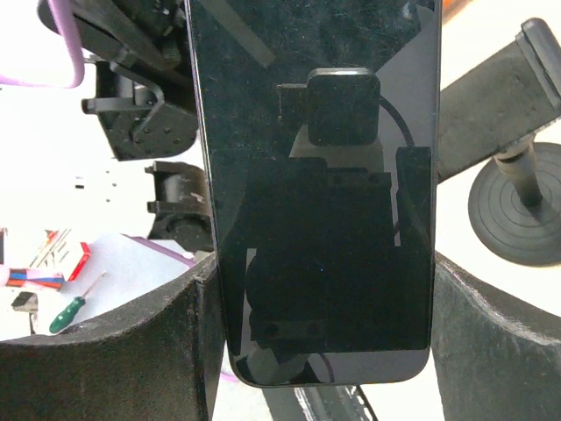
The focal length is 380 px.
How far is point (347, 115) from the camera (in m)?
0.112
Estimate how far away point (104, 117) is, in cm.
26.5
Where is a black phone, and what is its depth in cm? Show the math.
Position in the image: (316, 69)
Edges: (210, 193), (435, 193)
Apparent size = 435 - 210 = 225 px
Physical size: about 7.0 cm
Distance from the camera = focal length * physical size / apparent size = 380 * 7.0 / 225 = 11.8 cm
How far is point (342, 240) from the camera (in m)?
0.123
